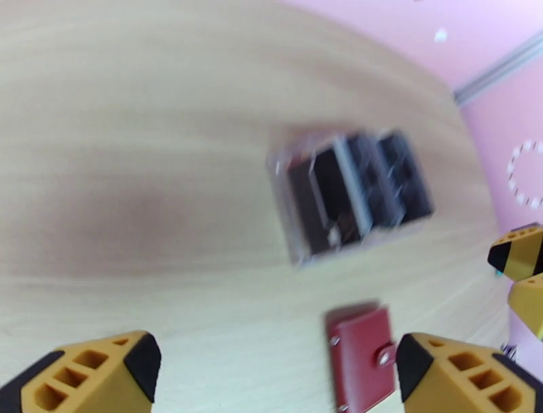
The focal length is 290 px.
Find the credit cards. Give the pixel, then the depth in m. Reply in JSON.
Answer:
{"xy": [326, 198], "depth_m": 0.236}

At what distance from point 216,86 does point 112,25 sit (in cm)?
16.3

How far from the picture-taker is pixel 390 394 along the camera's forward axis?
0.788ft

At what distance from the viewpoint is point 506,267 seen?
0.563ft

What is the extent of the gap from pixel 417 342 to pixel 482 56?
0.79 metres

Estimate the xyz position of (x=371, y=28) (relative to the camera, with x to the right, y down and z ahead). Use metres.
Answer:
(0.196, -0.367, 0.453)

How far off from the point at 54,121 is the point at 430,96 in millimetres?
652

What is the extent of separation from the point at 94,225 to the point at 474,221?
1.933 ft

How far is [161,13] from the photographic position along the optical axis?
0.882ft

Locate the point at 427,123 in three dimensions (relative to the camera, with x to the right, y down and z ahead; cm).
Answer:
(28.9, -16.4, 45.7)

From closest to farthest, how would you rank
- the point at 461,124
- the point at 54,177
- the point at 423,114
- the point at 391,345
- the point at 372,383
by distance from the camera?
the point at 54,177, the point at 372,383, the point at 391,345, the point at 423,114, the point at 461,124

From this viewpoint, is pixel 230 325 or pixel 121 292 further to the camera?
pixel 230 325

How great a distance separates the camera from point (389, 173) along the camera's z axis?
0.809 feet

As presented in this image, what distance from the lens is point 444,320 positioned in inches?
13.02

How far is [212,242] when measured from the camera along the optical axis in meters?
0.23

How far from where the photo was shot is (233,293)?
221mm

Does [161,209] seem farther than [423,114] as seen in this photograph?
No

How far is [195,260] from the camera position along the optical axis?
0.706ft
